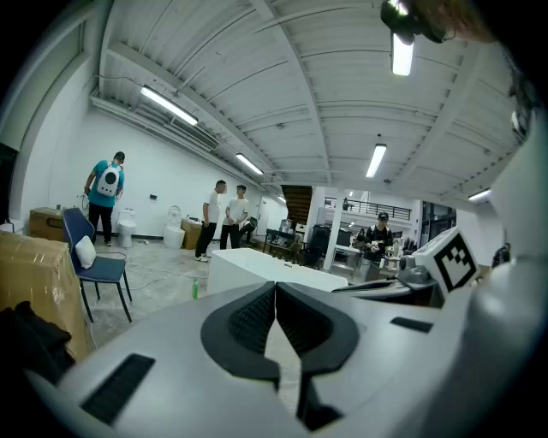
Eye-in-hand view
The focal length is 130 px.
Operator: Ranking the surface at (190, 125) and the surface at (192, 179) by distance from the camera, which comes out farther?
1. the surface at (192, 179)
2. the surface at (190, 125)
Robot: 1
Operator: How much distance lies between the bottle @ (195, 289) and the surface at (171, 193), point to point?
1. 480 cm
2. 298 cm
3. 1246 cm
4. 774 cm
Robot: 2
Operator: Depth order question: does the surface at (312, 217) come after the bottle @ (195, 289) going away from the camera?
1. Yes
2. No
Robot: 1
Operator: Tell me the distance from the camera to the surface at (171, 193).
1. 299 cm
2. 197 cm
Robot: 1
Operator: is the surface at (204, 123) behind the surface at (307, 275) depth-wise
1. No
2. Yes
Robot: 2
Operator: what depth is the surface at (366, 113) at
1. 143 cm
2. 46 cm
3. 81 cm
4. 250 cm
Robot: 1
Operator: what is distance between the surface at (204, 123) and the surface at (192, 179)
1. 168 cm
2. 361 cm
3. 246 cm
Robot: 1
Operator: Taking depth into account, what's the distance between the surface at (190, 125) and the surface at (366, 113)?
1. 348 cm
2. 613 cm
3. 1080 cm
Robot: 1
